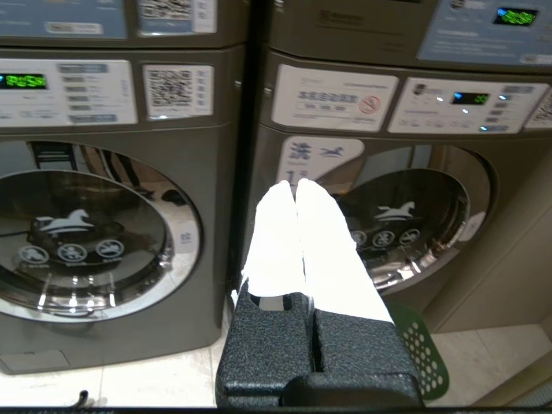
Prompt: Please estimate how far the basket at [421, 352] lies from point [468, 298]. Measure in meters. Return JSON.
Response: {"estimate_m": 0.283}

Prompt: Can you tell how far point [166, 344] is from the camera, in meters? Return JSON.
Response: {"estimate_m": 1.111}

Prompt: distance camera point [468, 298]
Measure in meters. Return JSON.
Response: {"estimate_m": 1.203}

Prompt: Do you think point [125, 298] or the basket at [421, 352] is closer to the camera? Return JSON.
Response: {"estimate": "point [125, 298]"}

